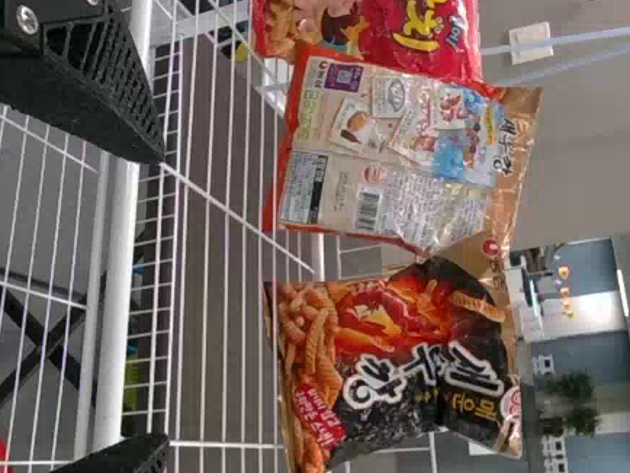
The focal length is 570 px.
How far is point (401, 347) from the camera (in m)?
0.413
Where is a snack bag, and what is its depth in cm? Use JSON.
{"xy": [399, 9], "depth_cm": 50.8}
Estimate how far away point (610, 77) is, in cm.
157.0
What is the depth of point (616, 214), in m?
2.014
